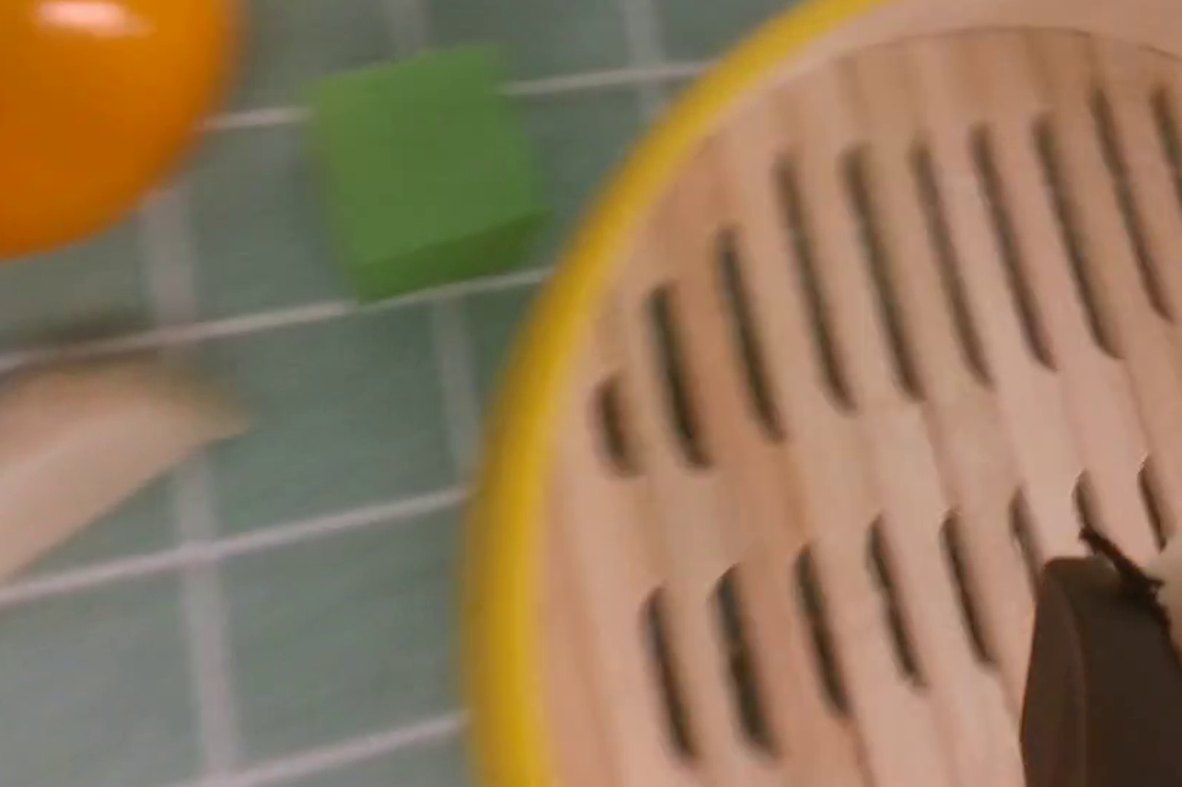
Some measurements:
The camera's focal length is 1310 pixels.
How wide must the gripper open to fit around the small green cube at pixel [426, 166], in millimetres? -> 37 millimetres
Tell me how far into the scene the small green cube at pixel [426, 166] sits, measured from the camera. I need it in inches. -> 9.2 inches
